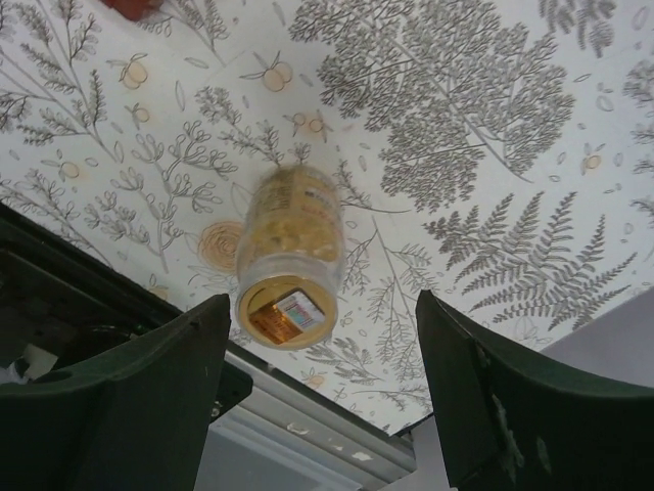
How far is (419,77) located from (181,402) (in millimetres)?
177

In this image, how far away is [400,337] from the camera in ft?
0.973

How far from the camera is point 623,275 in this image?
0.887 feet

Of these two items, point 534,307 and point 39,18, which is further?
point 534,307

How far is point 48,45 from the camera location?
0.184 meters

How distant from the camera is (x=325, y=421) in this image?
353 mm

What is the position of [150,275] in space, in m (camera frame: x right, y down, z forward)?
(-0.114, 0.017, 0.259)

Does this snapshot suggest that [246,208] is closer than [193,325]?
No

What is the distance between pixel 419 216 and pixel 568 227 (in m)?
0.096

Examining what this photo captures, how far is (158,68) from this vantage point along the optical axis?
0.627 ft

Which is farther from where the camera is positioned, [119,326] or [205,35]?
[119,326]

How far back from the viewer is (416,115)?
0.207 meters

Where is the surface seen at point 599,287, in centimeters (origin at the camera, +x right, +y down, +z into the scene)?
(18.9, 2.6, 27.6)

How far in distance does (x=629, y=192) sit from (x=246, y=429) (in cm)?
34.0

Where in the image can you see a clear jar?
[289,256]

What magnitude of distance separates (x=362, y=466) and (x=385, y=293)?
8.79 inches

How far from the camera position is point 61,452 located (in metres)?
0.058

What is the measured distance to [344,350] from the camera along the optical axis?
0.992 feet
